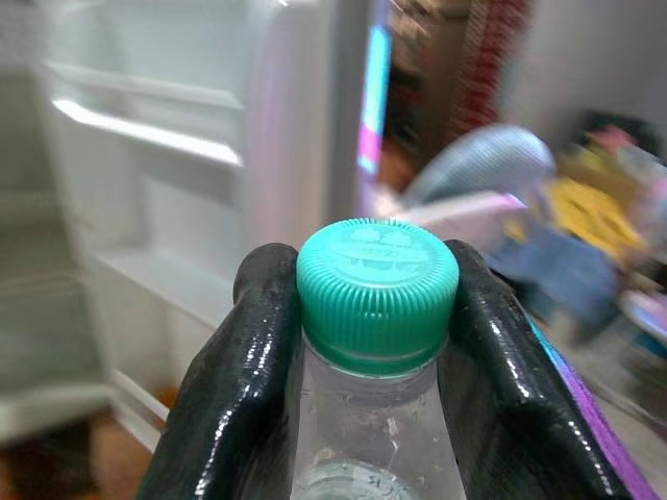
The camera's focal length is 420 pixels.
> From this vantage point, how far off is the green cap, in cm?
7.2 centimetres
> To grasp the green cap, what opening width is needed, in cm?
2.7 centimetres
